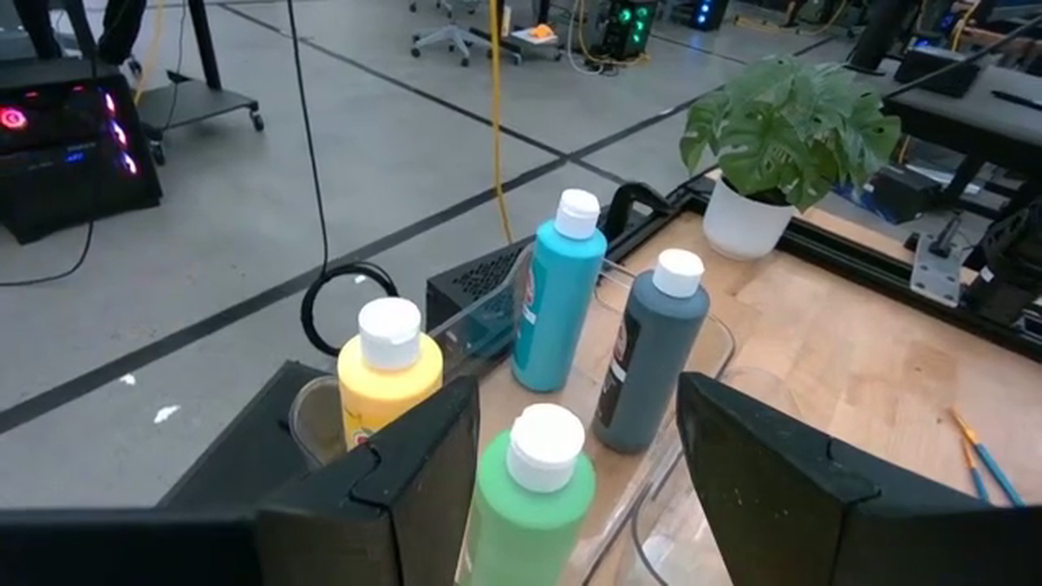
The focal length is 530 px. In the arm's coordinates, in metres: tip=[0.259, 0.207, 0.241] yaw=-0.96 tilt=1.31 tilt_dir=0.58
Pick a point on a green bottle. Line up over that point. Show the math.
Green bottle: pixel (538, 487)
Where the gripper would land: below the picture
Error right in the picture ~ 0.007 m
Error up in the picture ~ 0.043 m
Picture right, in the arm's axes = (cos(yaw), sin(yaw)) = (cos(-0.96), sin(-0.96)) = (0.574, -0.819)
Picture up, in the arm's axes = (-sin(yaw), cos(yaw)) = (0.819, 0.574)
Move = error right * picture right + error up * picture up = 0.007 * (0.574, -0.819) + 0.043 * (0.819, 0.574) = (0.039, 0.019) m
New position = tip + move = (0.259, 0.207) + (0.039, 0.019) = (0.298, 0.226) m
Distance to move = sqrt(0.039**2 + 0.019**2) = 0.043 m
Already lined up (within 0.02 m)? 0.043 >= 0.02, so no
